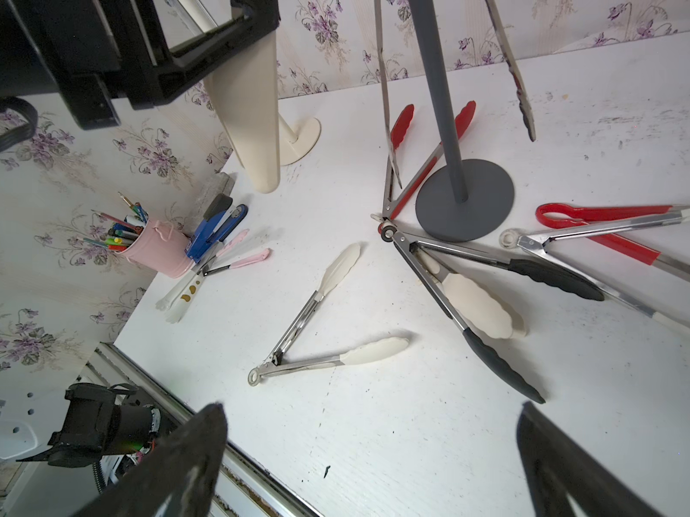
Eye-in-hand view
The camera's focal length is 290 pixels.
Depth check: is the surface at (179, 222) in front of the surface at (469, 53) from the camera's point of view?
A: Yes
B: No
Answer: B: No
